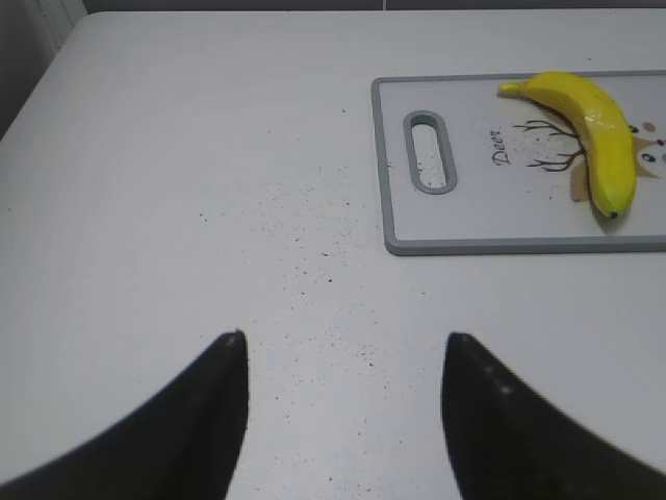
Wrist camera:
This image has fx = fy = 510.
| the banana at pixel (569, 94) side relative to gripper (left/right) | Right |
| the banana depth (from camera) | 18.5 inches |
